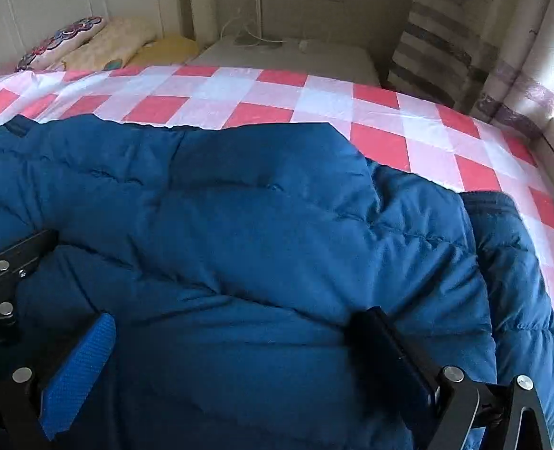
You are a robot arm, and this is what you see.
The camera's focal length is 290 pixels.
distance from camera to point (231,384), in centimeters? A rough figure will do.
around 9 centimeters

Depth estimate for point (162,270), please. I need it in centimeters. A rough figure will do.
around 11 centimeters

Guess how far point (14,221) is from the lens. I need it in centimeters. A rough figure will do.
around 12 centimeters

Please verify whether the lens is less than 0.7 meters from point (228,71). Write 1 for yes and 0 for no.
1

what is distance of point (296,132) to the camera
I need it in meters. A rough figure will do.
around 0.13 meters

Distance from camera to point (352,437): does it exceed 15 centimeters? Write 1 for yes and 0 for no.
0

